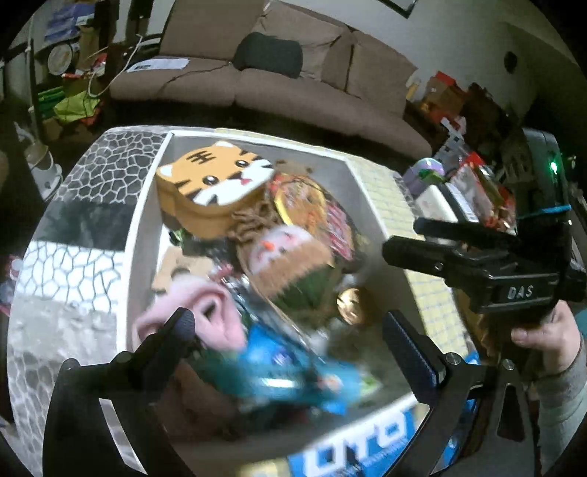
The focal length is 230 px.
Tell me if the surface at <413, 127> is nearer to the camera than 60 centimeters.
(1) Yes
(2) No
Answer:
(2) No
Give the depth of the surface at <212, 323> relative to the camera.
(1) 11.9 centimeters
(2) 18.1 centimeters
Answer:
(2) 18.1 centimeters
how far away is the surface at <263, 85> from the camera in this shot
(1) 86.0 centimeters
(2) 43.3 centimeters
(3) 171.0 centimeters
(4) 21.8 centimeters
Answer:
(1) 86.0 centimeters
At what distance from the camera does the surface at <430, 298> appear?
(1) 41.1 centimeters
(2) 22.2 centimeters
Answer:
(1) 41.1 centimeters
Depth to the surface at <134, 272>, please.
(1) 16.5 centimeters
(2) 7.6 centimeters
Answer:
(1) 16.5 centimeters
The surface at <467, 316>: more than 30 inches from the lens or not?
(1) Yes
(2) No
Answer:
(2) No
